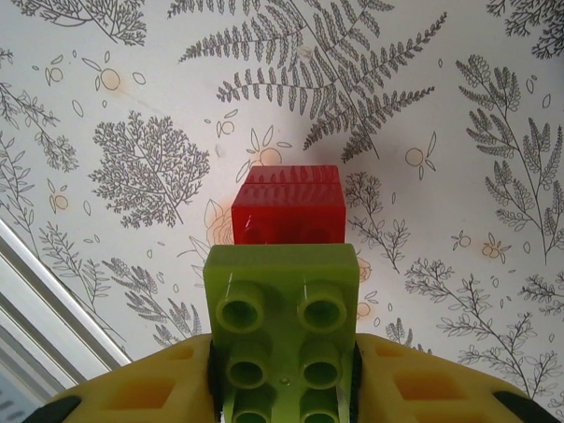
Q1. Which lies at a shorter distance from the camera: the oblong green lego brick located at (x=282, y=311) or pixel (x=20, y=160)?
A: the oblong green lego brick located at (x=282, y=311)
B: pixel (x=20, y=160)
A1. A

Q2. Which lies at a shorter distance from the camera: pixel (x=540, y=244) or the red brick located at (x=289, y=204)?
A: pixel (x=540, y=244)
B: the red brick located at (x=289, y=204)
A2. B

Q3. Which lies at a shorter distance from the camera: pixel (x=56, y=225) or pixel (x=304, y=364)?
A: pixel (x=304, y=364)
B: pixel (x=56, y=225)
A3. A

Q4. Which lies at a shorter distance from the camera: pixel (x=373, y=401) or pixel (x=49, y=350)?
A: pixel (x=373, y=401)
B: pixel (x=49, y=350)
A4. A

